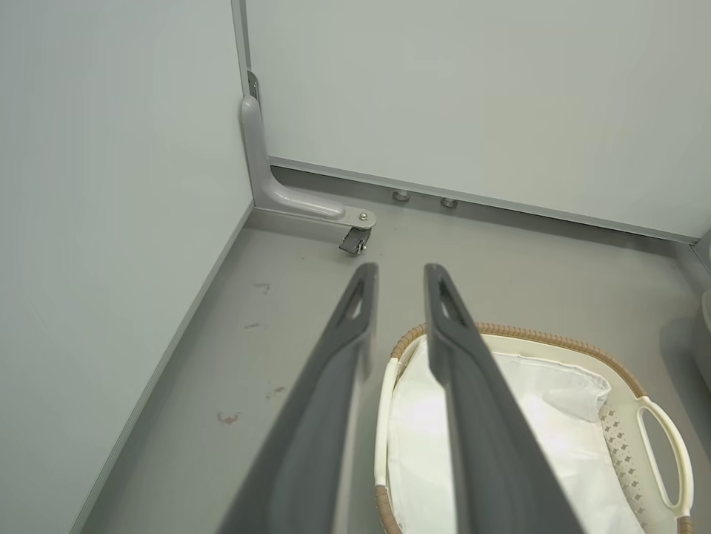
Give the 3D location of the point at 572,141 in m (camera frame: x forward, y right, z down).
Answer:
(0.585, 0.378, -0.220)

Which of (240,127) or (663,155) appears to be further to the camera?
(663,155)

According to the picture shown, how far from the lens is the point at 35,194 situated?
23.5cm

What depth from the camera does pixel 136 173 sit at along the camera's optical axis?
325mm

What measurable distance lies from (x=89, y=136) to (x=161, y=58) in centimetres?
10.6

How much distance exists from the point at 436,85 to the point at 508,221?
0.365 metres

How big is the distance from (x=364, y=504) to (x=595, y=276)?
612mm

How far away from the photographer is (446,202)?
31.33 inches

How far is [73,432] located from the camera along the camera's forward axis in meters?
0.311

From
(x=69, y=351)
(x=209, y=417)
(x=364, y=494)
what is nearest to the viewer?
(x=69, y=351)

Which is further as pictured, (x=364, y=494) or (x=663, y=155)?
(x=663, y=155)

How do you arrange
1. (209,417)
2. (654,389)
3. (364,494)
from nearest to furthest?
(364,494)
(209,417)
(654,389)

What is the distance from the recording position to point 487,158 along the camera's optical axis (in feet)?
2.083

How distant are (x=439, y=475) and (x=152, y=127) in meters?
0.436

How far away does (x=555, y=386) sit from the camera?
1.436ft

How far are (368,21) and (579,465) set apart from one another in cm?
63.5

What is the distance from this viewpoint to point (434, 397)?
0.435 meters

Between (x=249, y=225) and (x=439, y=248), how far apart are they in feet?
1.207

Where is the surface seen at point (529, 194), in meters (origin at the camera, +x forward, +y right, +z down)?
(0.679, 0.344, -0.144)

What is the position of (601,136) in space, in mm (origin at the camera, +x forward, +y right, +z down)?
(571, 423, -225)

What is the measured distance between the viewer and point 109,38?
0.260 meters

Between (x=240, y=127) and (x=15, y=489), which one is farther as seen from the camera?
(x=240, y=127)

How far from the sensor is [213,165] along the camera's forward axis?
1.510ft
